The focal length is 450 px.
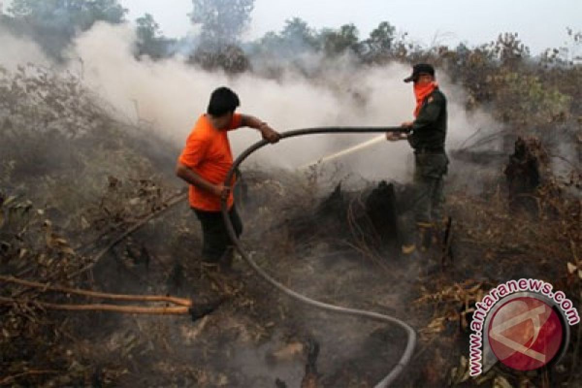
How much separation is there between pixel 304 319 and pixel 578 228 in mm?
2110

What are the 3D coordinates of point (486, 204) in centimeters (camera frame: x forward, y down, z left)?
(500, 12, -216)

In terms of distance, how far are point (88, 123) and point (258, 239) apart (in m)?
3.36

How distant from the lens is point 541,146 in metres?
4.98

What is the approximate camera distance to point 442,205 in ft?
16.2

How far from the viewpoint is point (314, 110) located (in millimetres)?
7418

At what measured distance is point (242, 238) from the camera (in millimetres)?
4848

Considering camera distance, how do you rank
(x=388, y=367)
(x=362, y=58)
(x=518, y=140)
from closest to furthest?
(x=388, y=367) → (x=518, y=140) → (x=362, y=58)

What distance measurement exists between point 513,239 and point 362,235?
4.24 feet

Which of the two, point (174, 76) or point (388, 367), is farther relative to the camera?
point (174, 76)

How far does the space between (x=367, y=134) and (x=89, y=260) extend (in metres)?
4.74

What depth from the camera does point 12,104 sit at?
6230 mm

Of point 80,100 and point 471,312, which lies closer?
point 471,312

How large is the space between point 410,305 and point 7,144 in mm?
5415

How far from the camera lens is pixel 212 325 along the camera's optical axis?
3564 millimetres

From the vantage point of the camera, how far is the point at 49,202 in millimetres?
4922

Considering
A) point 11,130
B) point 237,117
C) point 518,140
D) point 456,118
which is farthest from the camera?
point 456,118

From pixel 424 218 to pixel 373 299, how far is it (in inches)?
44.2

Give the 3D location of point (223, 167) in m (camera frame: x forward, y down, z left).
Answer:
(3.65, -0.22, 0.55)

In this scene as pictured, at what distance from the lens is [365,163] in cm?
665

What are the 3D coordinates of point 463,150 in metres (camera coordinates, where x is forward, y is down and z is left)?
(6.55, -0.63, -2.50)

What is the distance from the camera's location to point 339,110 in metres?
7.58

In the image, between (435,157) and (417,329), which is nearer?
(417,329)
